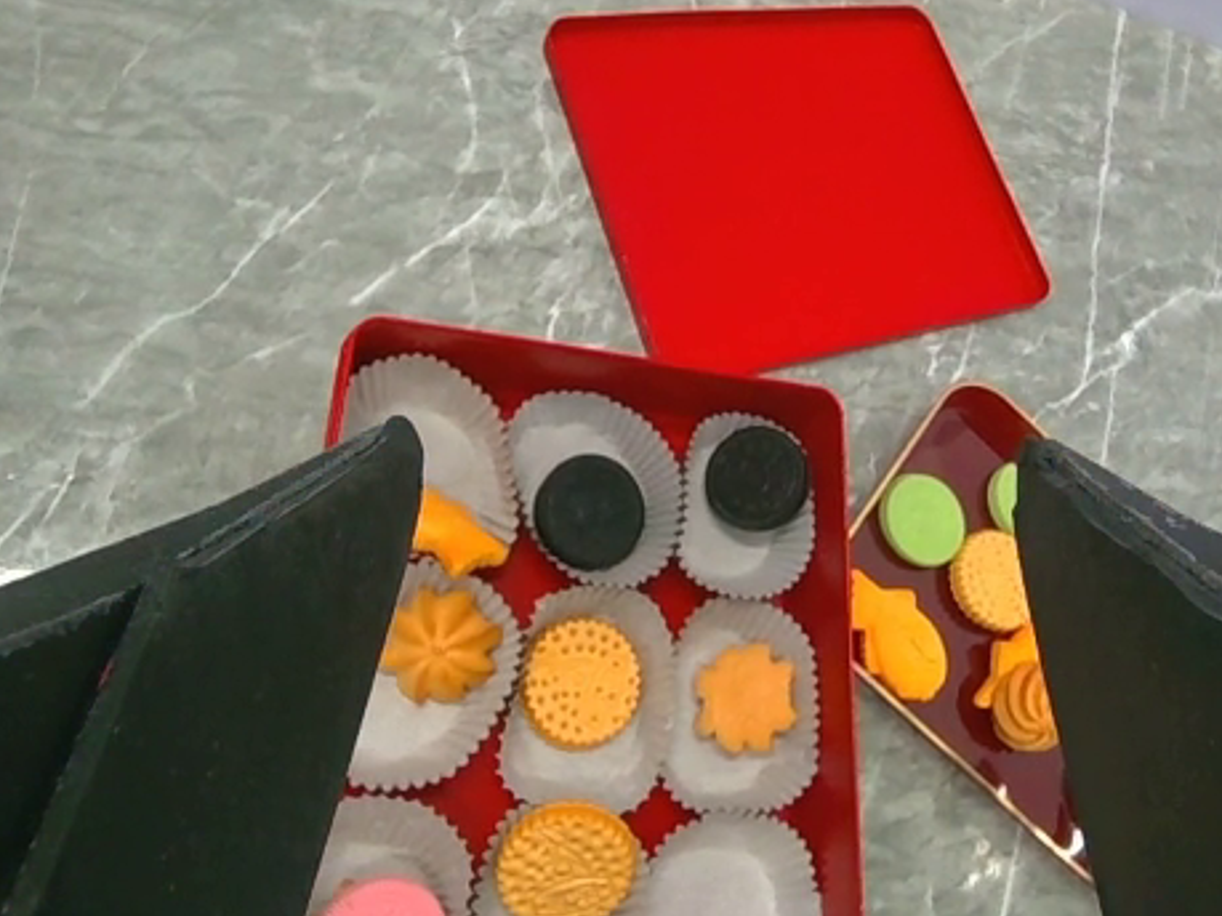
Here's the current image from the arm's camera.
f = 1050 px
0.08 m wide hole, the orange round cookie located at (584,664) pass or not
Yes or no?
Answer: yes
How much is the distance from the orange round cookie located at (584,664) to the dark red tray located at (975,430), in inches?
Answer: 9.3 in
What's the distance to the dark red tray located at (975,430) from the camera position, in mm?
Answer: 536 mm
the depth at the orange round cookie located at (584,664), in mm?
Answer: 402 mm
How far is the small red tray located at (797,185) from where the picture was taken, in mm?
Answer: 554 mm
